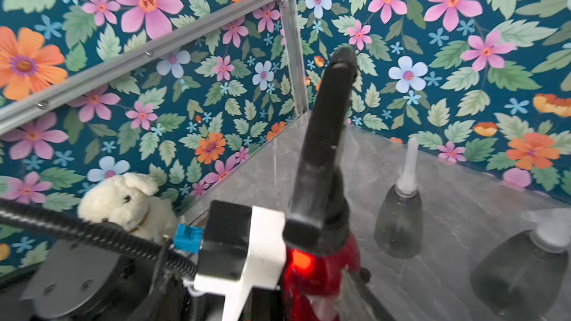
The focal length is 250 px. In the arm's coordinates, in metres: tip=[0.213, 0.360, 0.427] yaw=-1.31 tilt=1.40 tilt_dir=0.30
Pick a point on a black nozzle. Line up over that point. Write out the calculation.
Black nozzle: at (316, 218)
Spot straight below the gripper: below the picture
Error right in the picture ≈ 0.028 m
Error up in the picture ≈ 0.010 m
Picture right, in the arm's axes = (cos(yaw), sin(yaw)) = (cos(-1.31), sin(-1.31)) = (0.258, -0.966)
Picture up, in the arm's axes = (-sin(yaw), cos(yaw)) = (0.966, 0.258)
Move = error right × picture right + error up × picture up = 0.028 × (0.258, -0.966) + 0.010 × (0.966, 0.258) = (0.017, -0.024) m
New position = tip + move = (0.213, 0.360) + (0.017, -0.024) = (0.230, 0.336) m
Length of the move = √(0.017² + (-0.024)²) = 0.029 m
Already lined up (within 0.02 m)? 0.029 ≥ 0.02, so no
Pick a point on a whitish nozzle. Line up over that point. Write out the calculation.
Whitish nozzle: at (405, 185)
Spot straight below the gripper: below the picture
Error right in the picture ≈ 0.185 m
Error up in the picture ≈ 0.241 m
Picture right, in the arm's axes = (cos(yaw), sin(yaw)) = (cos(-1.31), sin(-1.31)) = (0.258, -0.966)
Picture up, in the arm's axes = (-sin(yaw), cos(yaw)) = (0.966, 0.258)
Move = error right × picture right + error up × picture up = 0.185 × (0.258, -0.966) + 0.241 × (0.966, 0.258) = (0.281, -0.117) m
New position = tip + move = (0.213, 0.360) + (0.281, -0.117) = (0.494, 0.243) m
Length of the move = √(0.281² + (-0.117)²) = 0.304 m
Already lined up (within 0.02 m)? 0.304 ≥ 0.02, so no
